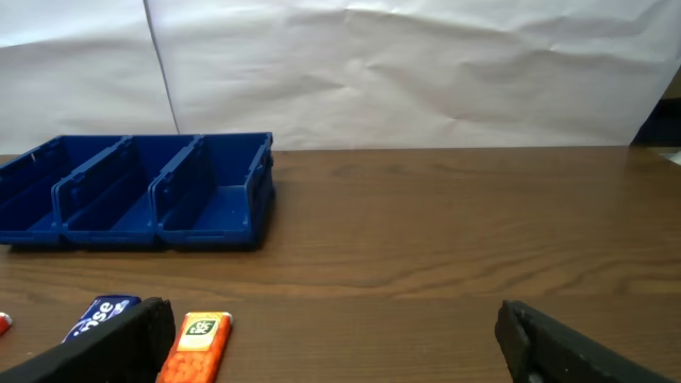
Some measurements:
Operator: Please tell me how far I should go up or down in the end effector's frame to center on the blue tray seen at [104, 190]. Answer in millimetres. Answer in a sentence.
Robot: The gripper should go 116 millimetres down.
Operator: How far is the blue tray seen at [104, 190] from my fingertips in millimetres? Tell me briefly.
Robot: About 417 millimetres straight-line.
